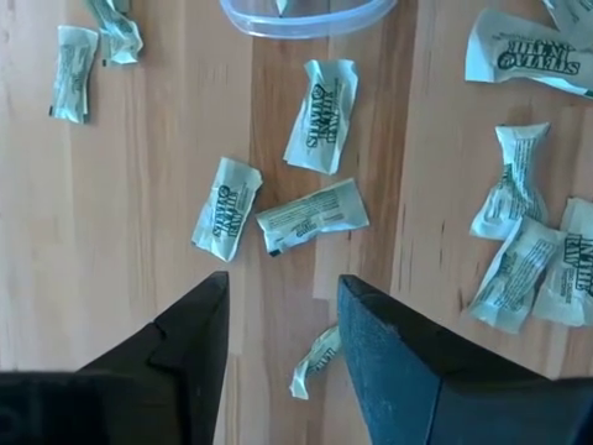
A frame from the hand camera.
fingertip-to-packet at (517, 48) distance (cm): 17
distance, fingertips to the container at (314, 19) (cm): 17
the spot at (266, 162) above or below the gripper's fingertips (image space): above
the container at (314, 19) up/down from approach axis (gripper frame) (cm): 9 up
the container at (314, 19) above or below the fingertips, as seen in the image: above
